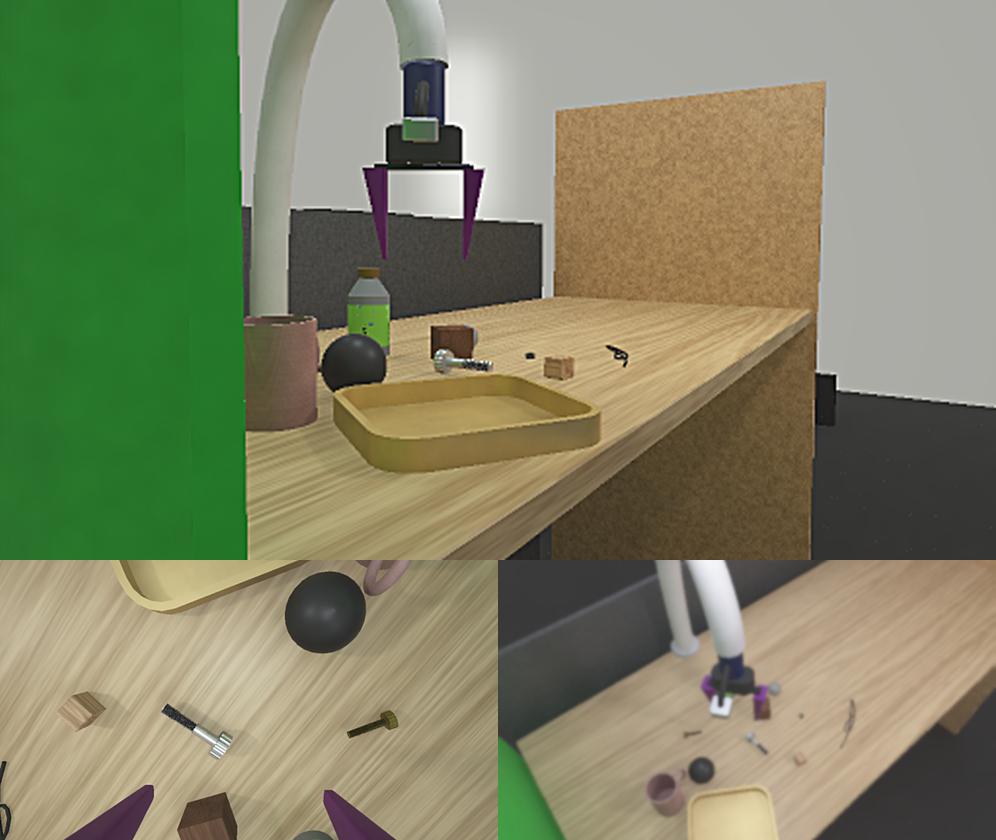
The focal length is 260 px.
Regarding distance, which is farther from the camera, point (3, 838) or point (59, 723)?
point (3, 838)

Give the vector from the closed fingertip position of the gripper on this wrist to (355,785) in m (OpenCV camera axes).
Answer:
(0.124, 0.047, 0.154)

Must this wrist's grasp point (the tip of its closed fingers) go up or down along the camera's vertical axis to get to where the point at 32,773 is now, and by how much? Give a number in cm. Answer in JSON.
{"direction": "down", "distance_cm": 3.1}

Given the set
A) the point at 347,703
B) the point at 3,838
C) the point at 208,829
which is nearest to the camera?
the point at 208,829

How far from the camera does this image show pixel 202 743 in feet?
0.915

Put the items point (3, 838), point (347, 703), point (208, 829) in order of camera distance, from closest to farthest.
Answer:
point (208, 829) → point (347, 703) → point (3, 838)

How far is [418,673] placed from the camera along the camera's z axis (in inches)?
10.53

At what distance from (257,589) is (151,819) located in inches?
10.86

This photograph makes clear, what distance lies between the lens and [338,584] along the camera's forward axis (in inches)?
7.55

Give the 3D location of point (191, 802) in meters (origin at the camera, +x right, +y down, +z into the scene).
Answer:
(-0.064, 0.115, 0.290)

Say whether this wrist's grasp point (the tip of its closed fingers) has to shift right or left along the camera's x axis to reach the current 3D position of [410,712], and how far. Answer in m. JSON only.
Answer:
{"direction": "right", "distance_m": 0.177}

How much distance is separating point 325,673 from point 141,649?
188 millimetres

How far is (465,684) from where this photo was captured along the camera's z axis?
270 mm

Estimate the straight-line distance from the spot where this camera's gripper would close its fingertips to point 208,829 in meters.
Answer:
0.137

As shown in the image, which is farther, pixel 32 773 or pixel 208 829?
pixel 32 773

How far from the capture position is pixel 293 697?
270mm

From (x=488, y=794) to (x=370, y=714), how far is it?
0.566 ft

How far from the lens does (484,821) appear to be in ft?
0.990

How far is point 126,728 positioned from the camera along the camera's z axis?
27.5 centimetres

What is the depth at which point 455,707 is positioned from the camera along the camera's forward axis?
10.82 inches

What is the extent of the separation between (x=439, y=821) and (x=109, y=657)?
1.339 feet

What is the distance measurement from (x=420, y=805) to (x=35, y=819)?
43.9 centimetres

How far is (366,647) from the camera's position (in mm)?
262

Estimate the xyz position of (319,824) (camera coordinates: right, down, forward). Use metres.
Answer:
(0.081, 0.145, 0.300)

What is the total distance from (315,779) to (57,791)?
0.944ft

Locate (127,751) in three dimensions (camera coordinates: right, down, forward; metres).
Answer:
(-0.132, 0.055, 0.279)
